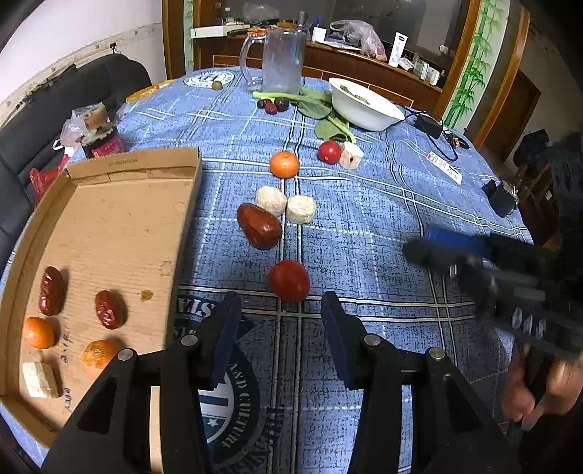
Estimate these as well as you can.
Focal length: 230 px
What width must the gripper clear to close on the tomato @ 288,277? 1.1 inches
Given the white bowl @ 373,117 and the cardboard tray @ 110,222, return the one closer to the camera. the cardboard tray
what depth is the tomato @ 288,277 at 6.0 inches
